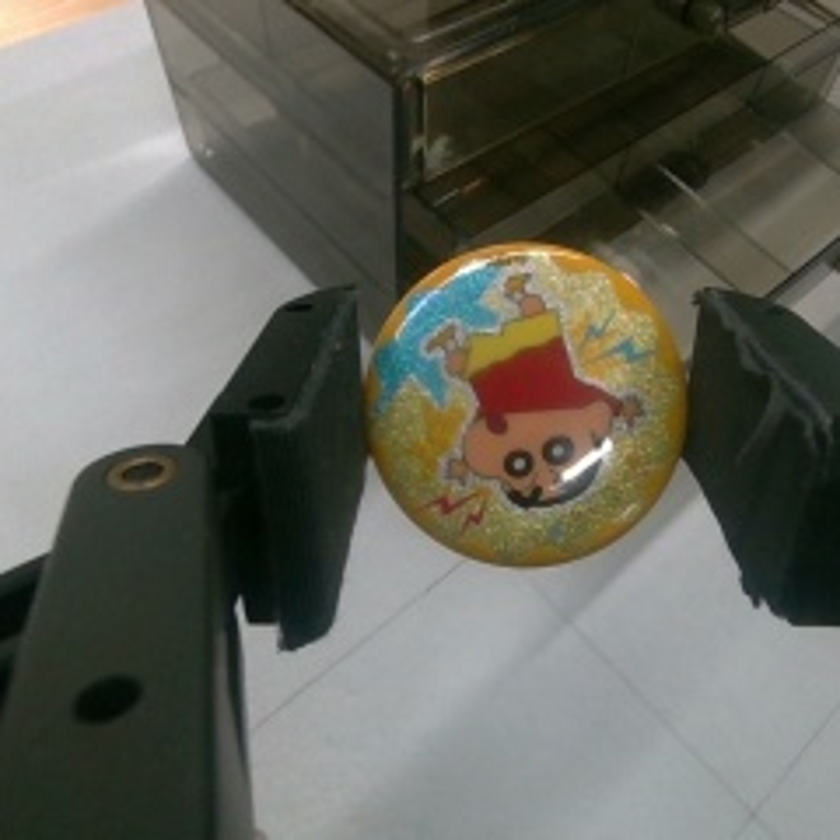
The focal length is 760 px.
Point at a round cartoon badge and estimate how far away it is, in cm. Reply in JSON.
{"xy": [523, 376], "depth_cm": 9.4}
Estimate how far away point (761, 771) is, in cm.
18.5
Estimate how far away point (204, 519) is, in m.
0.07
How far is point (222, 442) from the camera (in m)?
0.08
